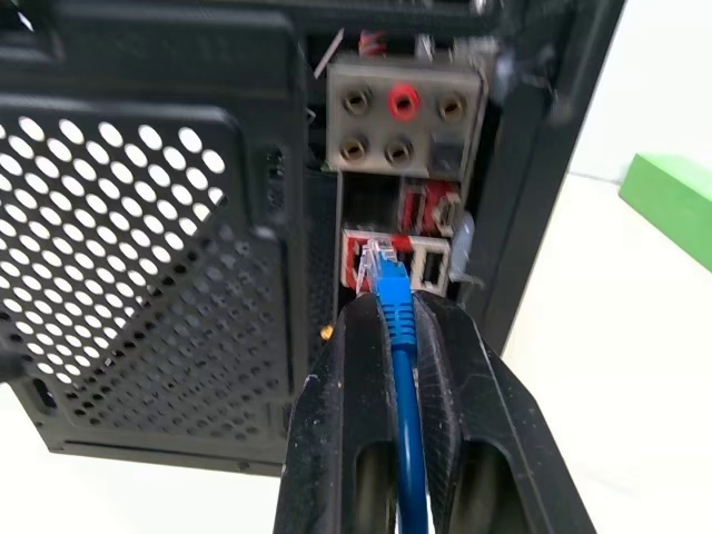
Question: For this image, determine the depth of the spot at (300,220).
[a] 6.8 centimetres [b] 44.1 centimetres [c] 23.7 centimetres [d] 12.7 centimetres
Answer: d

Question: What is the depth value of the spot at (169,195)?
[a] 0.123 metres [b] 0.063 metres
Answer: a

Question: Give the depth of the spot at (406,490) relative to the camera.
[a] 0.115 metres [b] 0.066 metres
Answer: b

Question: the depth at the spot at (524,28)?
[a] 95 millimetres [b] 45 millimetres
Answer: a

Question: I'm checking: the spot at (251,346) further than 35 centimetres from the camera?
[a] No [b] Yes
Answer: a

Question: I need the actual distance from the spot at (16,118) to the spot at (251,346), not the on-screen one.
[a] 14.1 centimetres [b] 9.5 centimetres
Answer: b

